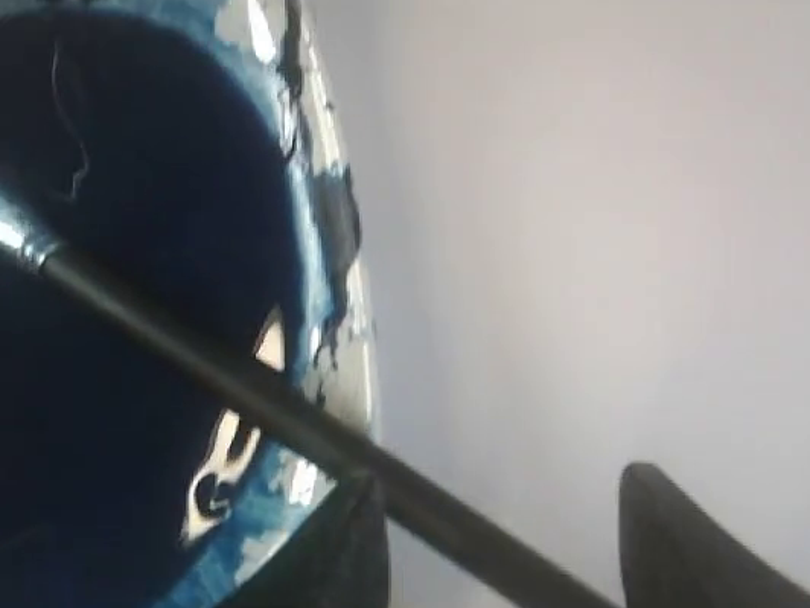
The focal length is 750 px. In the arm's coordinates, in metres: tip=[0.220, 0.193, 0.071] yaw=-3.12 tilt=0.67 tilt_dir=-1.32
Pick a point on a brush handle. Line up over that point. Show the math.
Brush handle: pixel (245, 384)
Going straight down, the gripper lands at: (533, 542)
Error right in the image ~ -0.068 m
Error up in the image ~ 0.035 m
Image right, in the arm's axes = (cos(yaw), sin(yaw)) = (cos(-3.12), sin(-3.12)) = (-1.000, -0.022)
Image up, in the arm's axes = (-sin(yaw), cos(yaw)) = (0.022, -1.000)
Move = error right * image right + error up * image up = -0.068 * (-1.000, -0.022) + 0.035 * (0.022, -1.000) = (0.069, -0.034) m
Goal = tip + move = (0.220, 0.193) + (0.069, -0.034) = (0.289, 0.159) m
Length of the move = sqrt(0.069**2 + (-0.034)**2) = 0.077 m
Lined up before moving (within 0.02 m)? 0.077 >= 0.02, so no
